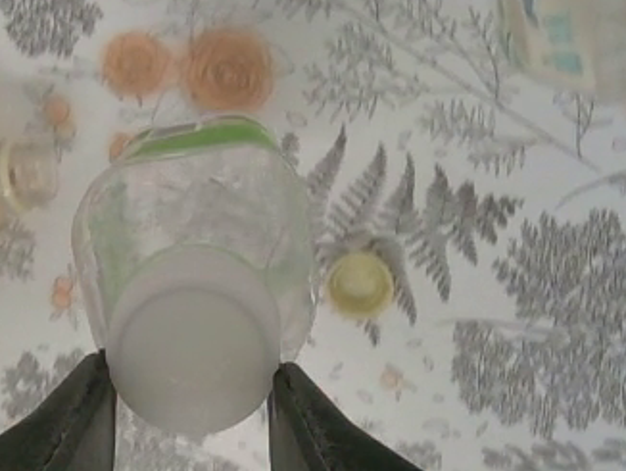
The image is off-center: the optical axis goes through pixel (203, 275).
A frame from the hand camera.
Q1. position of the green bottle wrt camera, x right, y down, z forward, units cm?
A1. (-0.1, -1.8, 16.7)

